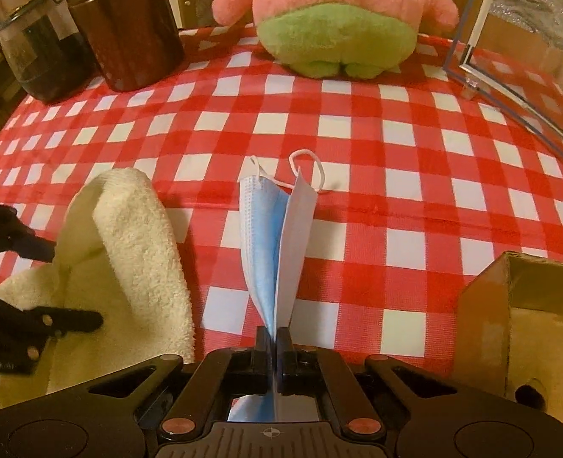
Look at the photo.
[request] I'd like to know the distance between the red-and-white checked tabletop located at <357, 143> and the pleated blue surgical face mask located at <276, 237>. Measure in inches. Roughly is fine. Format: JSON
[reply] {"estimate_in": 5}
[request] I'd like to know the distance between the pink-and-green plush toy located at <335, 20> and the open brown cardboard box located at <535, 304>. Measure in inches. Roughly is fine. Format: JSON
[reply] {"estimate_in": 10}
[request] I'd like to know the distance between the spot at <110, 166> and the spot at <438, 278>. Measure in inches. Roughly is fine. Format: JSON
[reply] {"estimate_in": 11}
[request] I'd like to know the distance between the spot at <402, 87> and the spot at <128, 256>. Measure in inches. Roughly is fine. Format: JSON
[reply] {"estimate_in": 11}
